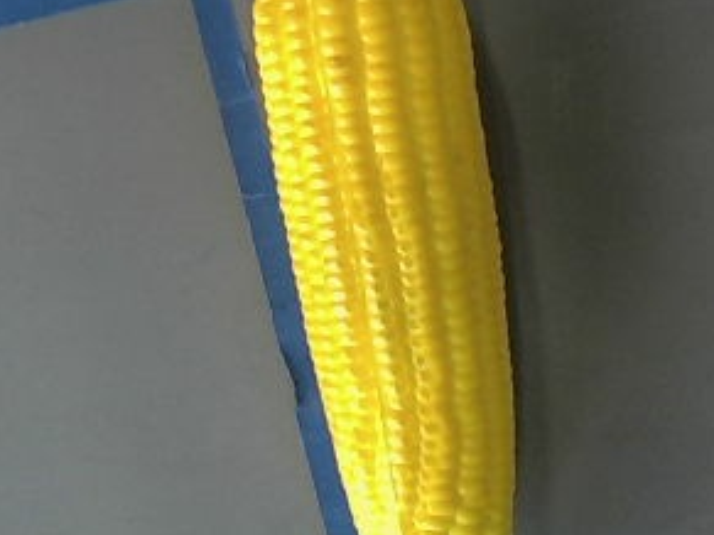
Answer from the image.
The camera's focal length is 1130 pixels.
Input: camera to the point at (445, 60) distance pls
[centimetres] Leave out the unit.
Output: 25.5
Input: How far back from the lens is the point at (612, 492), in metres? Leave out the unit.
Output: 0.302
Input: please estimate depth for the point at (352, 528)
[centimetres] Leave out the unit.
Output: 31.0
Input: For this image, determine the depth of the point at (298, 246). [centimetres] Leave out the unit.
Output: 27.0
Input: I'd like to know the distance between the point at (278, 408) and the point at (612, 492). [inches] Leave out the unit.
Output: 3.6
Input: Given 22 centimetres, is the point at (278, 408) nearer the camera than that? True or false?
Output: false
